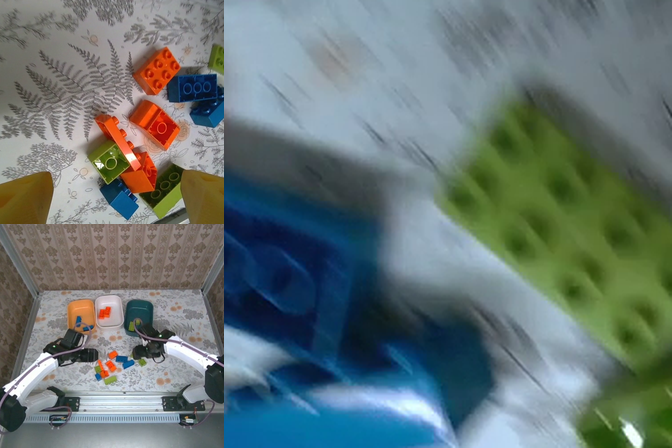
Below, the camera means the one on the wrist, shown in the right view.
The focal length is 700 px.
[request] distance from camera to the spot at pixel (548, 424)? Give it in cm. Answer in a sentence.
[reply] Along the camera's viewing axis, the spot at pixel (548, 424) is 17.3 cm out.
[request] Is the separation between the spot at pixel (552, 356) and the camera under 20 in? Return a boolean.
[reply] True
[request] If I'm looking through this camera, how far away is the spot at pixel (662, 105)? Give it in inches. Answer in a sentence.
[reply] The camera sees the spot at pixel (662, 105) at a depth of 6.0 in.
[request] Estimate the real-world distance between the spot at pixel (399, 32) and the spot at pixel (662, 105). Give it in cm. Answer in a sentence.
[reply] The estimated distance from the spot at pixel (662, 105) to the spot at pixel (399, 32) is 6.5 cm.
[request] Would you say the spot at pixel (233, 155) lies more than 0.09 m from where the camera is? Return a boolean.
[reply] True
